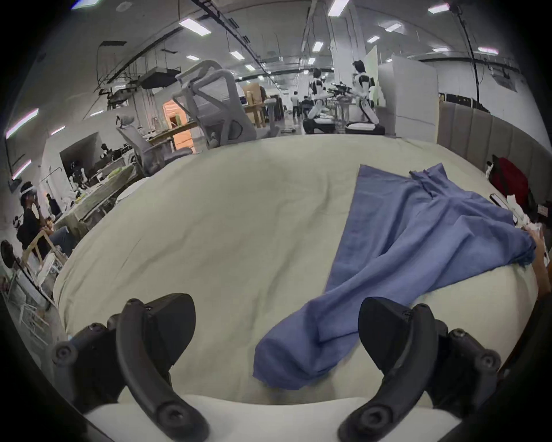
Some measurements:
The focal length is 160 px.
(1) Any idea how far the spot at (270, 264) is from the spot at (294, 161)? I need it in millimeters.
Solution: They're about 398 mm apart.
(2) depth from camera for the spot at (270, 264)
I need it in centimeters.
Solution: The depth is 20.2 cm.
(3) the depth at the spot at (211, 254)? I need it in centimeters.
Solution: I'd estimate 22.9 cm.
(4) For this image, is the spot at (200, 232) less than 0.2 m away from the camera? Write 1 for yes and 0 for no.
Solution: 0
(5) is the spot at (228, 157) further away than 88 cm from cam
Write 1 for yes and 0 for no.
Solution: 0
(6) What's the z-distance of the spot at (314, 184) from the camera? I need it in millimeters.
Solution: It's roughly 355 mm from the lens.
